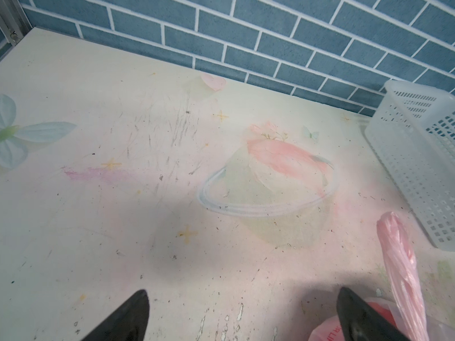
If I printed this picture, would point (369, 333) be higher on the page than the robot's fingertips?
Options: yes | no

no

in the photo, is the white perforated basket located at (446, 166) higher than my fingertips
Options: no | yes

yes

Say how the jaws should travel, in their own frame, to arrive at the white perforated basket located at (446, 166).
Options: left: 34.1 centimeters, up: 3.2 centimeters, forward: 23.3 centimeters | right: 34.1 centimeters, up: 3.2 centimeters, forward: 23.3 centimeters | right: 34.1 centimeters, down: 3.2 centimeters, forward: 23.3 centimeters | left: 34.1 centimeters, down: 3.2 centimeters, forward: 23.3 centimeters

right: 34.1 centimeters, down: 3.2 centimeters, forward: 23.3 centimeters

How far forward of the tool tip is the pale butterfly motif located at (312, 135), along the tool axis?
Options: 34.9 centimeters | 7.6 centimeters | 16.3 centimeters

34.9 centimeters

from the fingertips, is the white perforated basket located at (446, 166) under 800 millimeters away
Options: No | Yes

Yes

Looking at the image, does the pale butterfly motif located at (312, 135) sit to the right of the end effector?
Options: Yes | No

Yes

